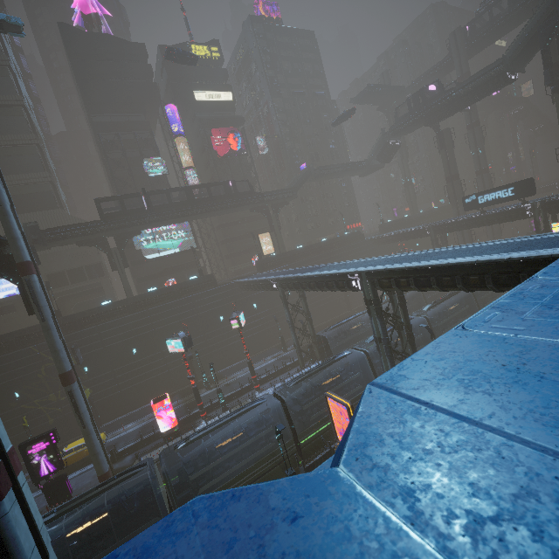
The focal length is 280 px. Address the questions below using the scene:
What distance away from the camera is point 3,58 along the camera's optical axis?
42.9 metres

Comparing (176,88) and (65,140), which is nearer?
(176,88)

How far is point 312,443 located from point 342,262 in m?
15.1

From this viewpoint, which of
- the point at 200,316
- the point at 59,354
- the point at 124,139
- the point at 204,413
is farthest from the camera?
the point at 124,139

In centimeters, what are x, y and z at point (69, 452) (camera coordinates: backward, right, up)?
(-2764, -2077, -1706)

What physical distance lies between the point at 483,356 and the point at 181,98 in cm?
6303

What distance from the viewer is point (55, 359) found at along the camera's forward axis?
2169 cm

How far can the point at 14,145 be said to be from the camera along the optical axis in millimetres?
43562

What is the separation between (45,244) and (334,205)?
182 feet

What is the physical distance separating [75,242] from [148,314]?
45.3ft

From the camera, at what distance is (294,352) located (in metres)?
40.4

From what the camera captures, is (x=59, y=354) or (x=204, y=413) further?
(x=204, y=413)

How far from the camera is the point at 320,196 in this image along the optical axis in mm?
63719

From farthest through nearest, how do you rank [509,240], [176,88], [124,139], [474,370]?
[176,88] → [124,139] → [509,240] → [474,370]

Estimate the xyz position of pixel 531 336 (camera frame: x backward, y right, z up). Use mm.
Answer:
(-1544, 1392, -316)

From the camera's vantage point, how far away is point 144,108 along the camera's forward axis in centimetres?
4881

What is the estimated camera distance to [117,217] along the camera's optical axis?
1444 inches

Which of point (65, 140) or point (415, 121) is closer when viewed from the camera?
point (415, 121)

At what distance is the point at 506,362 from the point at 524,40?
171ft

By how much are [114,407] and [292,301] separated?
28.9 meters

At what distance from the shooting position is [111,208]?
133ft

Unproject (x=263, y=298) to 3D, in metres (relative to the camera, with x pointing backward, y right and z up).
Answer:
(-45.53, -2.63, -3.06)

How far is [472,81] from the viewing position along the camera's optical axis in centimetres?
3894
